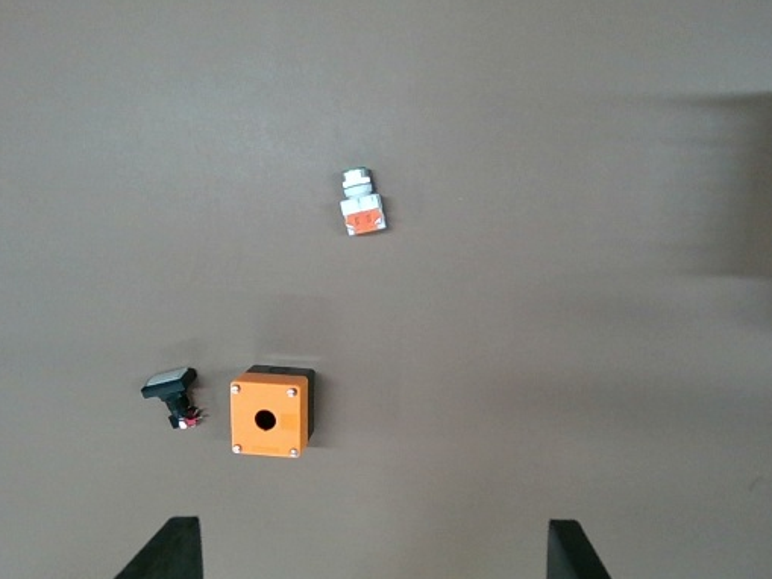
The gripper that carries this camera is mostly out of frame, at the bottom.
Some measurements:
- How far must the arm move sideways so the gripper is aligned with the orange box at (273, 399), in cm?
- Best guess: 12.7 centimetres to the left.
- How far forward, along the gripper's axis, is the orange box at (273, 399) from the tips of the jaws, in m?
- About 0.419 metres along the axis.
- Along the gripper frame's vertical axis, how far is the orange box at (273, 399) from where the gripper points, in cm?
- It's 4.3 centimetres down.
